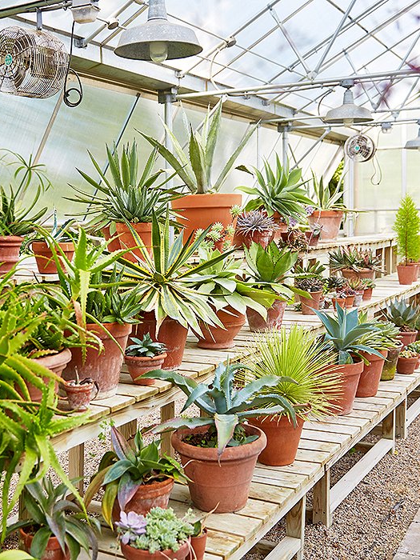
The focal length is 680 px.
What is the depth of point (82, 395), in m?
1.938
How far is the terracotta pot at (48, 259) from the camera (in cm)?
245.3
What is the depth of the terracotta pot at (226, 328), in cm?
291.4
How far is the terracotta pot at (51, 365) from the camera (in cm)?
181.5
